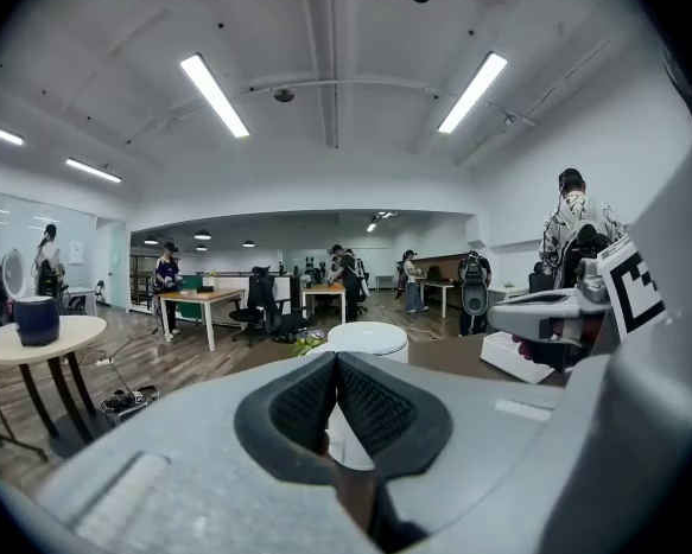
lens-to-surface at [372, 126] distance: 2.57m.
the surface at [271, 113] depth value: 2.10m.
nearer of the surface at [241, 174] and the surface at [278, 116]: The surface at [278, 116].
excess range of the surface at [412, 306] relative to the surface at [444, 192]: 1.53m.
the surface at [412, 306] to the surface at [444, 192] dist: 2.89m.
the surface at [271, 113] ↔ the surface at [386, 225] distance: 4.37m.
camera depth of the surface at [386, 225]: 5.55m.
